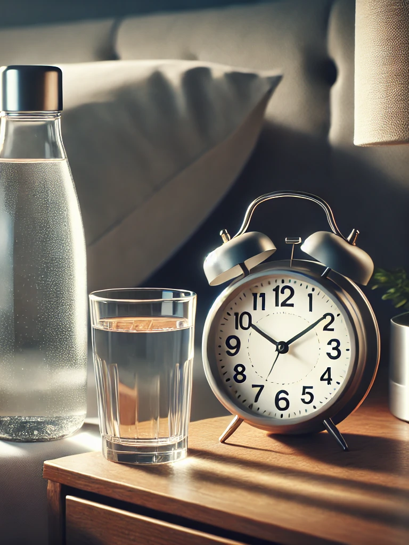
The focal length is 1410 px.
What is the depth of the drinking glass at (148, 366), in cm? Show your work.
Endpoints: (141, 288), (141, 464)
Real size ≈ 11.3 cm
Size in the image = 464 - 288 = 176 px
Distance from the camera = focal length × real size / size in the image = 1410 × 11.3 / 176 = 90.5 cm
